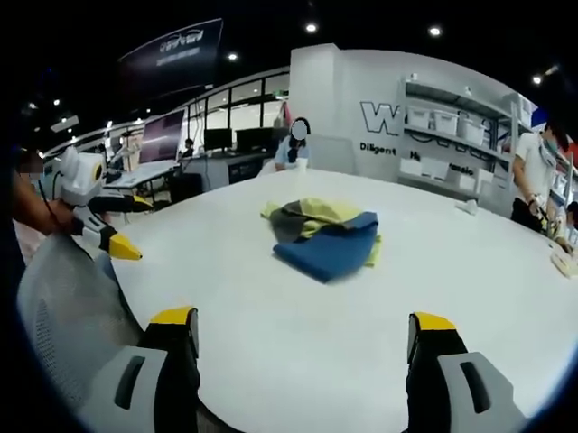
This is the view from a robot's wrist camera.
<question>How much distance separates the camera from the garment located at (323, 239), in cm?</question>
<answer>36</answer>
<question>How far back from the lens is the table located at (298, 187), in cm?</question>
<answer>79</answer>
<question>Compute the depth of point (447, 332) in camera coordinates. I need it in cm.</question>
<answer>6</answer>
<question>So is point (219, 160) further from the camera than 500 cm, would you say? (yes/no)</question>
<answer>No</answer>
<question>what is distance of point (414, 128) to the camera
I need it in cm.</question>
<answer>159</answer>
